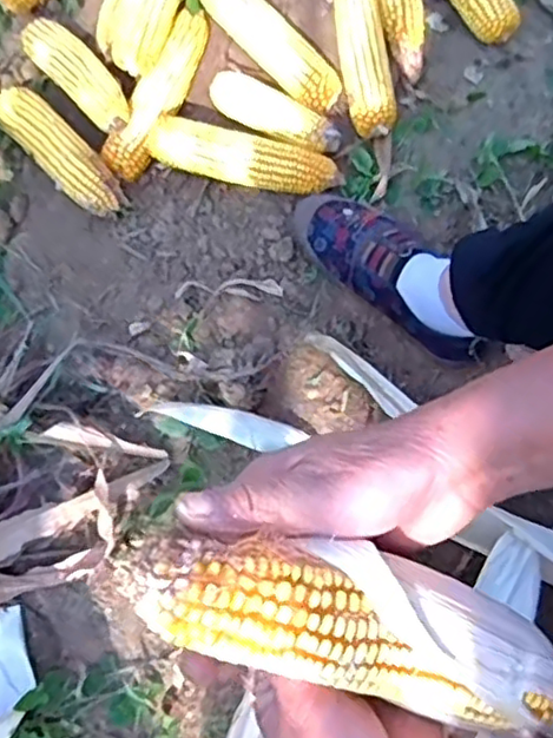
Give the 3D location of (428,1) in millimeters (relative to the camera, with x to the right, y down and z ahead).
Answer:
(182, -439, 880)

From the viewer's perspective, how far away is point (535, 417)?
29.4cm

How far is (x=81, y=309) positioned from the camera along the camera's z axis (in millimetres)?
829

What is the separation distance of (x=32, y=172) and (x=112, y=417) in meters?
0.307

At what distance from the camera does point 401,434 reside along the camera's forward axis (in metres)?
0.300

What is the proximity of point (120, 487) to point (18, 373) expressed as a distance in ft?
0.543

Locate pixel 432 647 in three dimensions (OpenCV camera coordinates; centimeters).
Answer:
(6.1, 11.0, 28.8)

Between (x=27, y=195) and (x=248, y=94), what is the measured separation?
0.276 m

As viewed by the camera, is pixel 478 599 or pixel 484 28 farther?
pixel 484 28

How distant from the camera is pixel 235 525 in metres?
0.285

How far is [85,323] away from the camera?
2.714 feet

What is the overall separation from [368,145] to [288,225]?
0.130 meters

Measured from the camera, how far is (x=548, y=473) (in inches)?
12.06

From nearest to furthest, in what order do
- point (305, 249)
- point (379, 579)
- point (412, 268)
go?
point (379, 579)
point (412, 268)
point (305, 249)

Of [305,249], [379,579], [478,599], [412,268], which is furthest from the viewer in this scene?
[305,249]

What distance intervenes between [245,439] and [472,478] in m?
0.452

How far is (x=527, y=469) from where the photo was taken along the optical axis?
304 mm

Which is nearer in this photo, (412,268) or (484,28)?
(412,268)

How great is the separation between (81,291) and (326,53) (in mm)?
403

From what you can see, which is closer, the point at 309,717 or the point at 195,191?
the point at 309,717

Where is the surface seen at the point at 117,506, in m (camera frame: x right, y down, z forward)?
(-0.161, 0.140, 0.760)

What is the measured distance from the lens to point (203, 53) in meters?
0.881

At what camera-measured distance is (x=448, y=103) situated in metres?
0.853
